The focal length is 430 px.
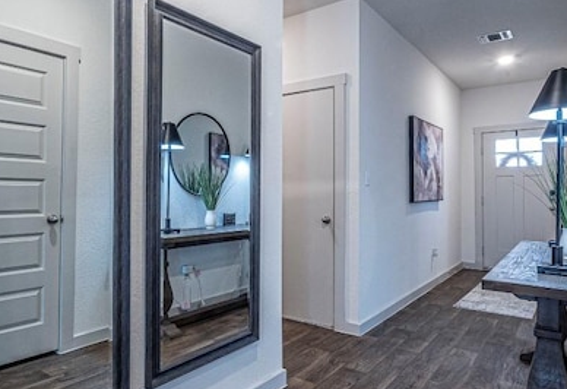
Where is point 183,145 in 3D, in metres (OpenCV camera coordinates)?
(-0.44, -0.21, 1.86)

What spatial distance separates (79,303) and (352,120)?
2.55m

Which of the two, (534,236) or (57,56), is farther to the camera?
(534,236)

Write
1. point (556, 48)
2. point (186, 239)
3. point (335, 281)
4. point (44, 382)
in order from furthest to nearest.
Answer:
point (556, 48) > point (335, 281) > point (186, 239) > point (44, 382)

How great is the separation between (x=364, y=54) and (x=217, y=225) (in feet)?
7.13

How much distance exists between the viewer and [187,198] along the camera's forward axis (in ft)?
6.12

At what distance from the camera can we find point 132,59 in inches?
62.6

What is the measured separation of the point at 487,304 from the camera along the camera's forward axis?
432cm

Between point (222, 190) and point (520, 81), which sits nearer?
point (222, 190)

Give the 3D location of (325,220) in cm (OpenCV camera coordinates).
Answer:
(33, 21, 358)

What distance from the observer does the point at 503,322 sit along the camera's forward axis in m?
3.80

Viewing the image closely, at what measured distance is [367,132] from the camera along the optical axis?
3.61 meters

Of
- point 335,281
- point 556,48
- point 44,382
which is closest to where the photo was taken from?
point 44,382

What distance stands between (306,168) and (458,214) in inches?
138

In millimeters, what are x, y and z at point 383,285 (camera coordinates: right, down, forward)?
(863, 801, 3866)

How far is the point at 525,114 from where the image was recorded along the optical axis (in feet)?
19.8

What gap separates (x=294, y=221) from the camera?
3.75 metres

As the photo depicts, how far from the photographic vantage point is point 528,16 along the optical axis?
390 centimetres

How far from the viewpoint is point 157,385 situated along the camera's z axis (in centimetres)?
166

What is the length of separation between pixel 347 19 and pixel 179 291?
8.56ft

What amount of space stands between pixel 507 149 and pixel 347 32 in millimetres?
3774

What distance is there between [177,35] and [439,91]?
14.4 ft

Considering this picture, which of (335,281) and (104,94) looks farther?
(335,281)
